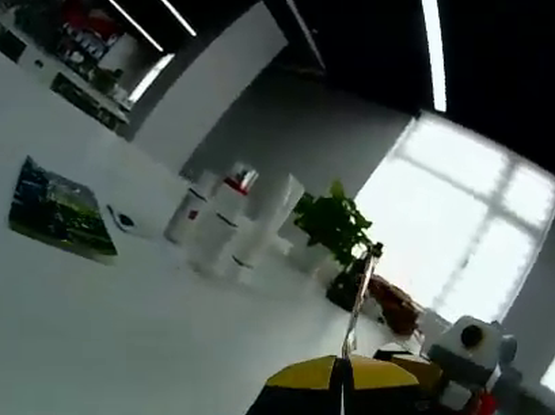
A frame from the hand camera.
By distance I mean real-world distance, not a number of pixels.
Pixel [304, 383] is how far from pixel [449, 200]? 2.60 meters
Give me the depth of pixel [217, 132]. 3.95 meters
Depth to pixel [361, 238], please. 1.10 meters
